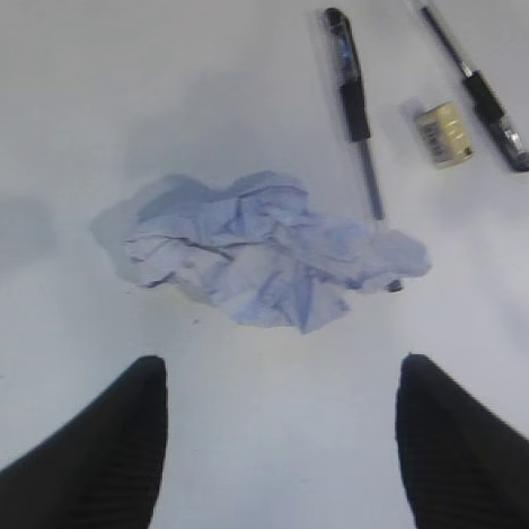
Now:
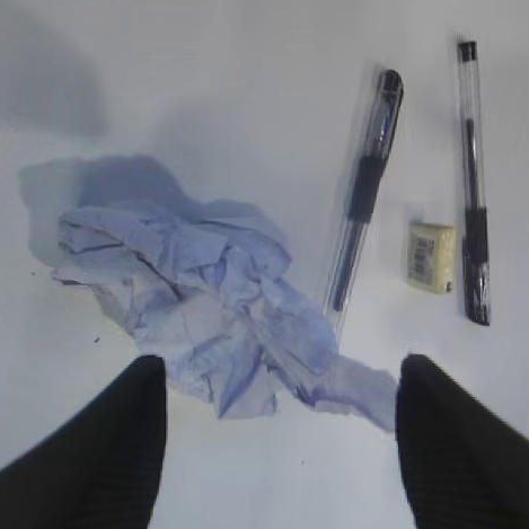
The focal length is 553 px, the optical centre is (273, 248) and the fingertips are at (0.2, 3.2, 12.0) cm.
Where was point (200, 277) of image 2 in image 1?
[229, 233]
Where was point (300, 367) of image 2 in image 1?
[335, 262]
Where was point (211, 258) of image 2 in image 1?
[229, 216]
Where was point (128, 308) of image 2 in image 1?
[201, 285]
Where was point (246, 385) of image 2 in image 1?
[310, 299]
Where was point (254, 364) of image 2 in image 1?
[308, 281]
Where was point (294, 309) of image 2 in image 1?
[311, 222]
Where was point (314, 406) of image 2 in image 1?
[362, 288]
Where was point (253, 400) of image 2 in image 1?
[321, 309]
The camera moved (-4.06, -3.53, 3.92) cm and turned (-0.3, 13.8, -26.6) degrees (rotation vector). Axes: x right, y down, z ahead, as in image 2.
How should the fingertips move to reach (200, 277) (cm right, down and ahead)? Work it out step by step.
Same point in image 1: (229, 233)
Lens distortion: small
With the camera's turn undone = (229, 233) rotated by (0.3, -13.8, 26.6) degrees = (107, 179)
Disparity in y = 179 - 277 = -98 px
Pixels from centre = 179 - 248 = -69 px
Depth = (focal length · move down - pixels from centre · move ahead) / disparity = (553 · (-3.53) - (-69) · 3.92) / (-98) = (-1952.09 - (-270.48)) / (-98) = -1681.61 / (-98) = 17.2 cm
Right of the camera = (x - centre x) · depth / focal length = (200 - 273) · 17.2 / 553 = -2.3 cm
Down from the camera = (y - centre y) · depth / focal length = (277 - 248) · 17.2 / 553 = 0.9 cm
Offset = (right, down, depth) - fingertips = (-2.3, 0.9, 17.2) - (0.2, 3.2, 12.0) = (-2.5, -2.3, 5.2) cm
Between the fingers? no
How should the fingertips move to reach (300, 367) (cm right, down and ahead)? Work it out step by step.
Same point in image 1: (335, 262)
Lens distortion: small
With the camera's turn undone = (335, 262) rotated by (0.3, -13.8, 26.6) degrees = (194, 255)
Disparity in y = 255 - 367 = -112 px
Pixels from centre = 255 - 248 = 7 px
Depth = (focal length · move down - pixels from centre · move ahead) / disparity = (553 · (-3.53) - 7 · 3.92) / (-112) = (-1952.09 - 27.44) / (-112) = -1979.53 / (-112) = 17.7 cm
Right of the camera = (x - centre x) · depth / focal length = (300 - 273) · 17.7 / 553 = 0.9 cm
Down from the camera = (y - centre y) · depth / focal length = (367 - 248) · 17.7 / 553 = 3.8 cm
Offset = (right, down, depth) - fingertips = (0.9, 3.8, 17.7) - (0.2, 3.2, 12.0) = (0.7, 0.6, 5.7) cm
Between the fingers? no
